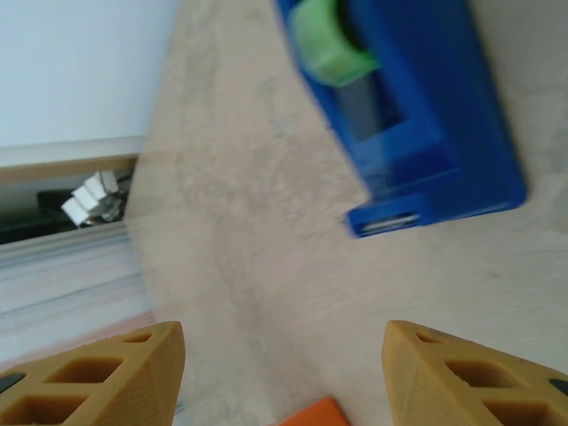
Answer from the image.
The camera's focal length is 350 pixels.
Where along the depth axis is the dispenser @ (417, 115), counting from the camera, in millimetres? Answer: 139 millimetres
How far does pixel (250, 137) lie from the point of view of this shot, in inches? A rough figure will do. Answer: 13 inches
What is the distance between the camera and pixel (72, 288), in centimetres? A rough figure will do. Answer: 84 centimetres
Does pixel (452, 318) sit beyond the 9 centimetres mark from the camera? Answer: yes
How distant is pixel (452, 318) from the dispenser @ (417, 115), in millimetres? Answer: 129 millimetres
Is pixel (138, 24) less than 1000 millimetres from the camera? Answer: yes
